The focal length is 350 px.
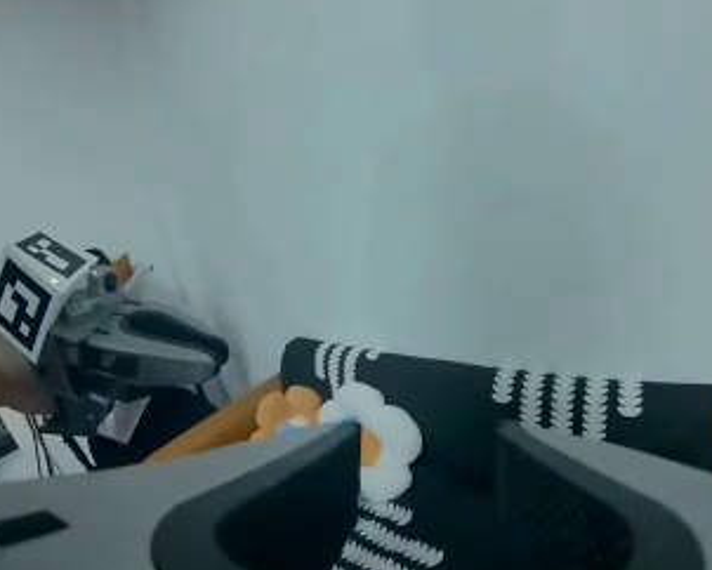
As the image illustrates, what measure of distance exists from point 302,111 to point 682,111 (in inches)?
35.79

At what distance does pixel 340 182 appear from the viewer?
3.058 feet

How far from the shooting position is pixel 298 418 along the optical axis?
1147mm

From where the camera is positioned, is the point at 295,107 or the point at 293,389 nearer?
the point at 295,107

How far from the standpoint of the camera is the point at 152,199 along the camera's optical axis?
5.526ft

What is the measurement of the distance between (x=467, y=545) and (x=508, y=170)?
0.798 metres

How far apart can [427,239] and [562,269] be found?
0.314 metres

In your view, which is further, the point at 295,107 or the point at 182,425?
the point at 182,425

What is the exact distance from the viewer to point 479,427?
2.536 ft

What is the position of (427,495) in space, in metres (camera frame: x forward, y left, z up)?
(0.805, -0.157, -0.525)

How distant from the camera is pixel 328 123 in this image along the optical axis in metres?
0.896

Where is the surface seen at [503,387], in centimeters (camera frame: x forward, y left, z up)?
(74.3, -32.4, -23.9)

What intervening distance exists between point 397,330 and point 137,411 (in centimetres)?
102.4

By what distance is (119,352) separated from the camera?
25.2 cm

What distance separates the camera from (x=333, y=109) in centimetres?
87.1

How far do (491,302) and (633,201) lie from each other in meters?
0.366

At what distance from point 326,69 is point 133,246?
1311 millimetres

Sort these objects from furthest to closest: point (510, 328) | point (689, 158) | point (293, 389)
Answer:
point (293, 389)
point (510, 328)
point (689, 158)

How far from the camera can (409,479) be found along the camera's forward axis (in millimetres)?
851

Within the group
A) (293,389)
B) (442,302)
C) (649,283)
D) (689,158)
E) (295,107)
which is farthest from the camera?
(293,389)

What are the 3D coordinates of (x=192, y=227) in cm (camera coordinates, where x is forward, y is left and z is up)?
(165.3, 77.8, 25.9)

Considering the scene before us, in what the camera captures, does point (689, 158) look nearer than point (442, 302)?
Yes

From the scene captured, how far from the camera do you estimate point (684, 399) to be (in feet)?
1.566
